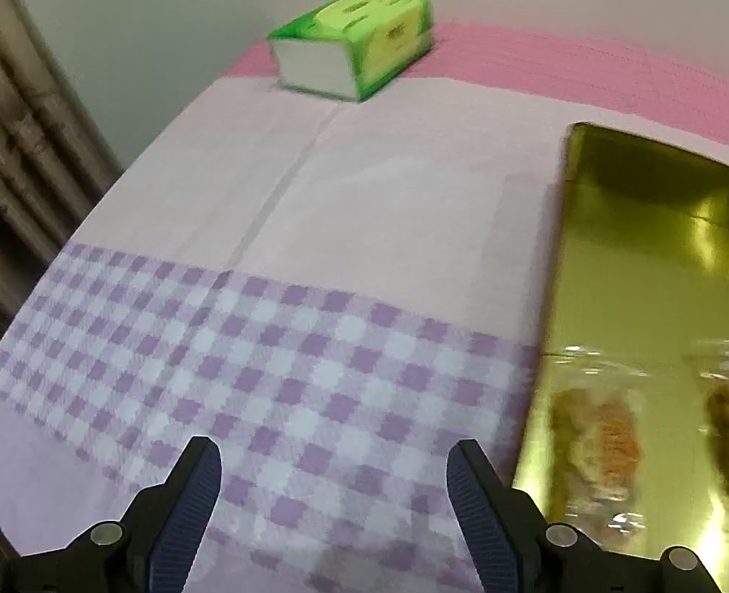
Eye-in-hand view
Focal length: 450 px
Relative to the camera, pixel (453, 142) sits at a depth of 12 inches.
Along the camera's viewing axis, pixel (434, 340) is 9 inches out.
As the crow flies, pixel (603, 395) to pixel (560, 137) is 8 inches.
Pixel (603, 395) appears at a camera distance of 7 inches.
